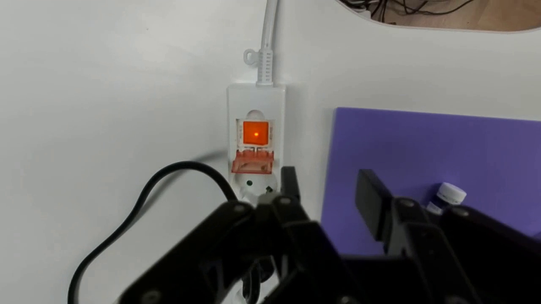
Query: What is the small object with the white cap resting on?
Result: the purple mat
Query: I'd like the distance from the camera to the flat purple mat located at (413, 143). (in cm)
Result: 30.2cm
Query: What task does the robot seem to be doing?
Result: It seems to be handling a black cord's plug at a white power strip.
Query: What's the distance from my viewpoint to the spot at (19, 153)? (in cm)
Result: 32.2cm
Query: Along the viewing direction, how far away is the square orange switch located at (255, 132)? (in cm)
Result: 26.5cm
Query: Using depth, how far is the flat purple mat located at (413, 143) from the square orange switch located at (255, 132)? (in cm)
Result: 15.7cm
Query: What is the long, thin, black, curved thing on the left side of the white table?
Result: cord
